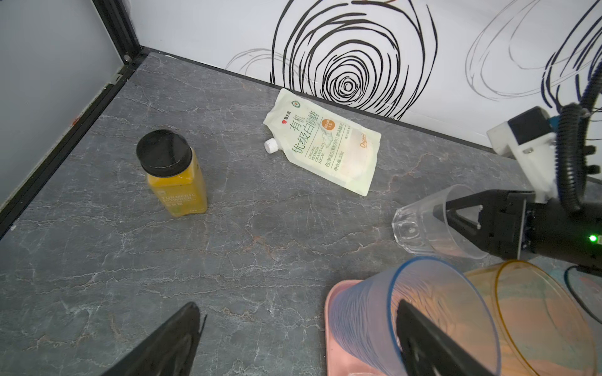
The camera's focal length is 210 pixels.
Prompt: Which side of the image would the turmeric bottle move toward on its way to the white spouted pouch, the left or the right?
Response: Right

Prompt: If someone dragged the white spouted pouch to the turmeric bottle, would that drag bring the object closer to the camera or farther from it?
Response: Closer

